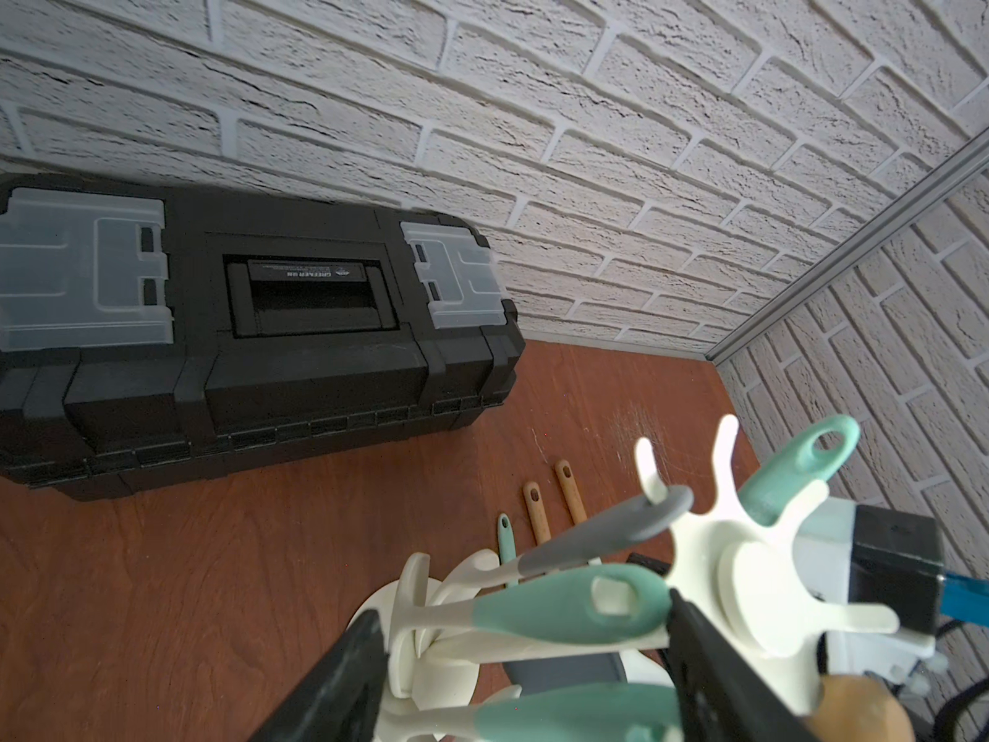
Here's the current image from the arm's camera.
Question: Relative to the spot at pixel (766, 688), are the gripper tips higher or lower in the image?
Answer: The gripper tips are higher in the image.

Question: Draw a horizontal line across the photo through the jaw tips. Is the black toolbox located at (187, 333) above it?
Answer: Yes.

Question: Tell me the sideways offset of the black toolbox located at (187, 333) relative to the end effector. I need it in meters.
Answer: Approximately 0.245 meters to the left.

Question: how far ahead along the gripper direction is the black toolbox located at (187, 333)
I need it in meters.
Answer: 0.219 meters in the pointing direction.

